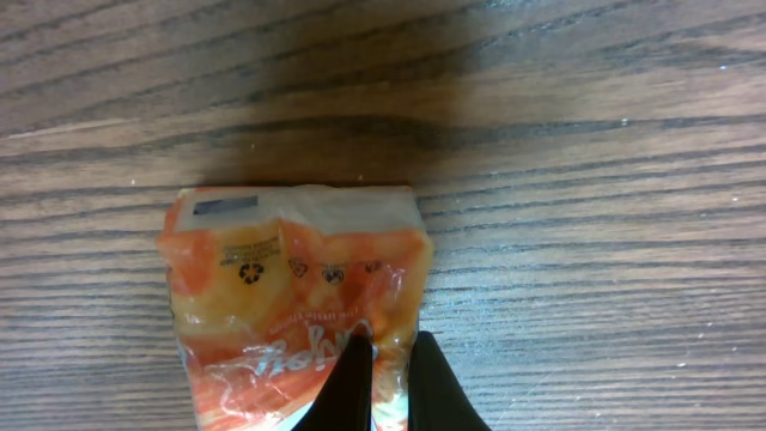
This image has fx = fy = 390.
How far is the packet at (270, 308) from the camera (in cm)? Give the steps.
Real size ≈ 5.6 cm
Edges: (171, 308), (418, 308)
Size in the image = 418 − 171 = 247 px
Distance from the camera = focal length × real size ÷ size in the image = 390 × 5.6 ÷ 247 = 8.8 cm
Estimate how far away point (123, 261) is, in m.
0.106
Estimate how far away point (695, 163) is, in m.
0.085
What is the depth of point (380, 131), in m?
0.086
